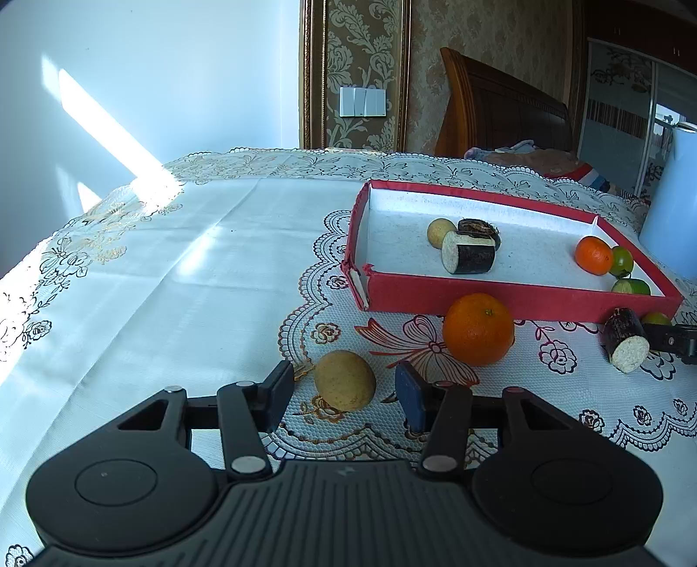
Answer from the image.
Distance of point (327, 107) from the lens? -> Somewhere near 805 mm.
In this image, which is closer: point (536, 234) or point (495, 36)? -> That's point (536, 234).
How much larger is the depth of point (541, 60) than that of point (173, 142)? -> The gap is 788 mm.
Please estimate how far point (541, 60) lies from point (536, 234). -> It comes to 2141 mm.
Does point (585, 99) fall at a range of less than 5000 mm from the camera? -> Yep.
Depth of point (297, 186) from the viewer? -> Roughly 422 mm.
What is the Euclidean distance between point (585, 99) and point (495, 36)? -> It comes to 2250 mm.
